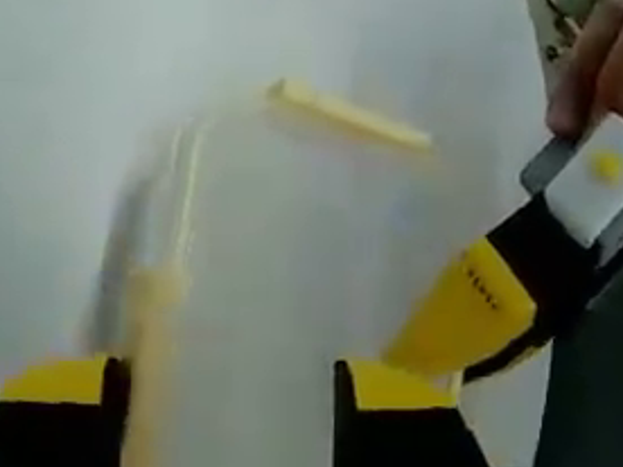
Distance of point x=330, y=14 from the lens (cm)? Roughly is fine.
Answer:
Roughly 25 centimetres.
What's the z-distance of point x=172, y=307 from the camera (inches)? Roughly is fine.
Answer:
Estimated at 7 inches.
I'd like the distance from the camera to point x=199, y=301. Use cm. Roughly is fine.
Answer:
Roughly 19 centimetres.
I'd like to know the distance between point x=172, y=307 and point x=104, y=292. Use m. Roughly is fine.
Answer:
I'd say 0.03 metres.
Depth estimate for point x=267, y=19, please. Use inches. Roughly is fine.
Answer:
It's 9 inches away.
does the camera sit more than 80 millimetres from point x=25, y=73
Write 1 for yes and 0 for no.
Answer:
1
